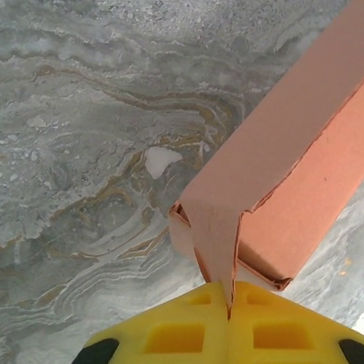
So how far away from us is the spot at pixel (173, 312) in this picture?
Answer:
7.4cm
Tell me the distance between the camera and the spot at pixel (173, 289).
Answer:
19.8cm
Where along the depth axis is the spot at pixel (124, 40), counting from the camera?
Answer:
23.1cm
